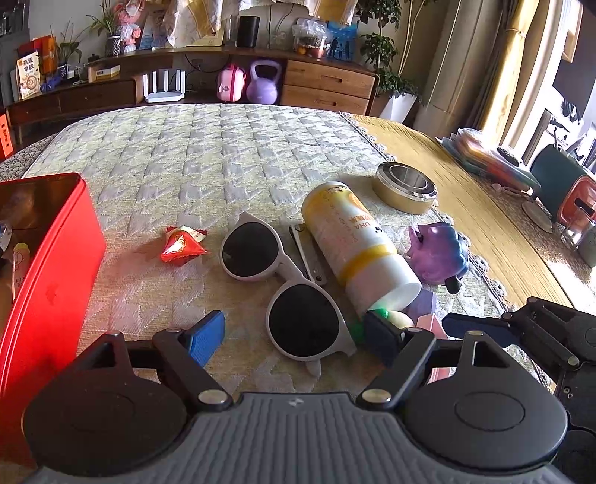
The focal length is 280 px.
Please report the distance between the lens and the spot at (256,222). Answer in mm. 194 mm
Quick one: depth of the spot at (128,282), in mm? 167 mm
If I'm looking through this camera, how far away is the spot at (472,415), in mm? 46 mm
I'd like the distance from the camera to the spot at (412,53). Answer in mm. 1310 mm
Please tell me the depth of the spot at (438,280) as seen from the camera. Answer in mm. 194 mm
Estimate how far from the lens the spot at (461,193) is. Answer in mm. 359 mm
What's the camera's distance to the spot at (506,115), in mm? 1142 mm
